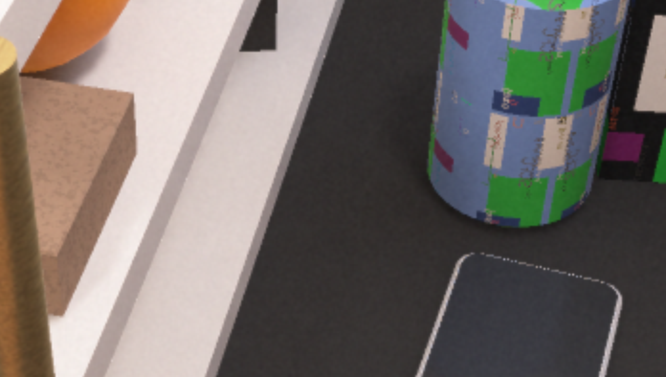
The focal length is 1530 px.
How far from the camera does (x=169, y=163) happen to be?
46.5 centimetres

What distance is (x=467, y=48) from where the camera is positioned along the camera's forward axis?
2.018 ft

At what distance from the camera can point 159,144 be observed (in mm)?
472

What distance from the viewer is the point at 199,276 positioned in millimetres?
614
